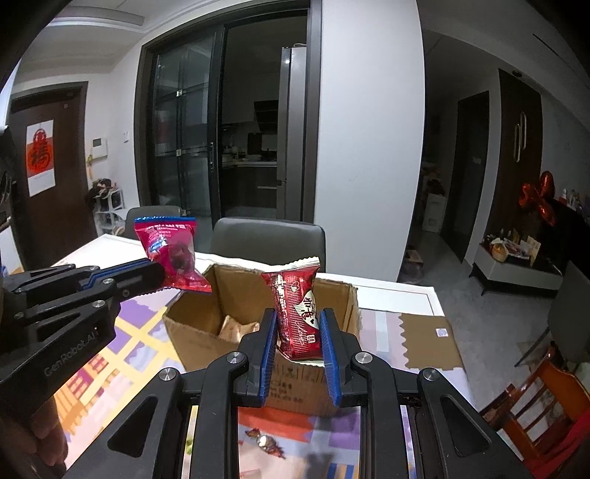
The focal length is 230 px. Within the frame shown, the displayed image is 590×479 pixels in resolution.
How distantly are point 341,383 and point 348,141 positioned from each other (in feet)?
4.213

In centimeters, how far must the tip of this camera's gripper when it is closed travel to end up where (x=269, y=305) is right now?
25.5

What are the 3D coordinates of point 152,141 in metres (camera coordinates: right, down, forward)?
(-1.277, -0.978, 1.507)

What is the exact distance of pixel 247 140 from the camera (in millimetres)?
3502

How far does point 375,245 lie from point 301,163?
2.279ft

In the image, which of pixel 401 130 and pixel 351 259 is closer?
pixel 401 130

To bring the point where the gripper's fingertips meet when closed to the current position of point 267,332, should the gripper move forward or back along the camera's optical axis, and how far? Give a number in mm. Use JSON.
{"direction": "back", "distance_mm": 34}

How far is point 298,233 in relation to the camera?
684mm

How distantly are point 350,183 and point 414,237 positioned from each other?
2094 millimetres

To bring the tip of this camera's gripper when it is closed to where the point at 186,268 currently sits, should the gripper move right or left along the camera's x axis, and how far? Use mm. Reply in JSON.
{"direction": "left", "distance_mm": 82}

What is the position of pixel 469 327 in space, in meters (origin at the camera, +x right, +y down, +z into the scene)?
(1.318, 0.571, 1.324)

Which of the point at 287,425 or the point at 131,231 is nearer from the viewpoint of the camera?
the point at 287,425

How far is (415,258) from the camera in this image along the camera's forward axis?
5.830ft

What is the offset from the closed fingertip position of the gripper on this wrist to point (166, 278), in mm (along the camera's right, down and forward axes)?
(-95, -19, 11)

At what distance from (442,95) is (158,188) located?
404.0 centimetres

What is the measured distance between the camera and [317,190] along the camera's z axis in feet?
4.275

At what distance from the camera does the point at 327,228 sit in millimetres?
1391

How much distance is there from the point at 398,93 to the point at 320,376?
1.349 m

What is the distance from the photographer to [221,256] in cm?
72.1

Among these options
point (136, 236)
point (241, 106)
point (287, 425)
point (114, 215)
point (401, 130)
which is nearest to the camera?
point (287, 425)

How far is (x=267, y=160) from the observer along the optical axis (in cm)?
337.8

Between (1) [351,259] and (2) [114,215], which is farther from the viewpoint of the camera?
(2) [114,215]

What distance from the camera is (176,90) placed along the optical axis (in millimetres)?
1261

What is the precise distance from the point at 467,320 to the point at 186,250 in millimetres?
1974

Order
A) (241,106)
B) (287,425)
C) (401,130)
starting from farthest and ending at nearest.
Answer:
(241,106), (401,130), (287,425)

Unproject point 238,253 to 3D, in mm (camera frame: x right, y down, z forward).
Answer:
(-192, 1, 714)

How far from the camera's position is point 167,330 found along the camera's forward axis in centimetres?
24.3
